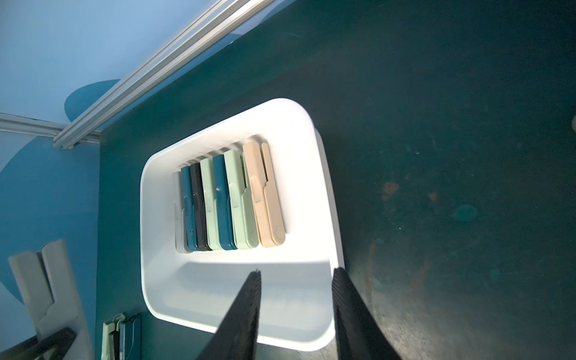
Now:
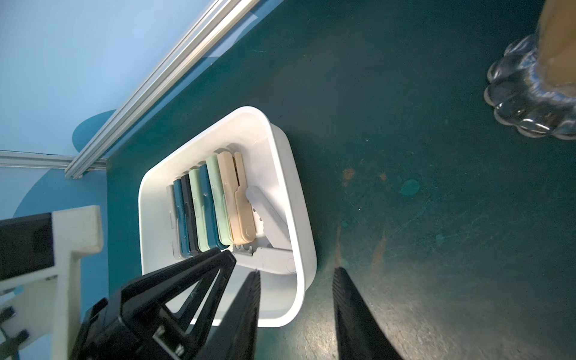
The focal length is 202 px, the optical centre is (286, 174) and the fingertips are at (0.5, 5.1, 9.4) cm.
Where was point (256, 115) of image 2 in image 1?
[294, 109]
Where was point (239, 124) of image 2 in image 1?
[270, 116]
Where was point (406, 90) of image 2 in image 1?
[472, 104]
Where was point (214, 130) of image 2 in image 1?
[239, 119]
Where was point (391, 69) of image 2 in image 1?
[456, 77]
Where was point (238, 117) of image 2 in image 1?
[271, 108]
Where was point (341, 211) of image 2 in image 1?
[378, 228]
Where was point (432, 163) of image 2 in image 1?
[495, 190]
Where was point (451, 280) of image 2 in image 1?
[504, 320]
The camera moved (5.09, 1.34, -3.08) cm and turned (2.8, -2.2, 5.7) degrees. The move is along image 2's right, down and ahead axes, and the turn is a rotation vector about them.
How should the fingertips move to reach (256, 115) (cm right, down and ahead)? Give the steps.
Match in image 1: (294, 109)
Lens distortion: small
Without the rotation = (294, 109) rotated by (-2.8, 2.2, -5.7) degrees = (296, 119)
Shift in x = 296 - 256 = 40 px
Pixels from centre = 296 - 286 = 10 px
Depth = (focal length * move right - pixels from centre * move ahead) / shift = (202 * 5.09 - 10 * (-3.08)) / 40 = (1028.18 - (-30.8)) / 40 = 1058.98 / 40 = 26.5 cm
Right of the camera ≈ -3.9 cm
Down from the camera ≈ -7.2 cm
From the fingertips = (right, down, depth) - fingertips = (-3.9, -7.2, 26.5) - (0.5, 5.1, 9.4) = (-4.4, -12.3, 17.1) cm
Between the fingers? no
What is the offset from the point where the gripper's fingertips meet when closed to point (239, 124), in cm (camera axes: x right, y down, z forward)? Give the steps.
Match in image 1: (270, 116)
Lens distortion: small
Without the rotation = (270, 116) rotated by (-2.8, 2.2, -5.7) degrees = (273, 128)
Shift in x = 273 - 239 = 34 px
Pixels from centre = 273 - 286 = -13 px
Depth = (focal length * move right - pixels from centre * move ahead) / shift = (202 * 5.09 - (-13) * (-3.08)) / 34 = (1028.18 - 40.04) / 34 = 988.14 / 34 = 29.1 cm
Right of the camera ≈ -6.8 cm
Down from the camera ≈ -6.7 cm
From the fingertips = (right, down, depth) - fingertips = (-6.8, -6.7, 29.1) - (0.5, 5.1, 9.4) = (-7.3, -11.8, 19.7) cm
Between the fingers? no
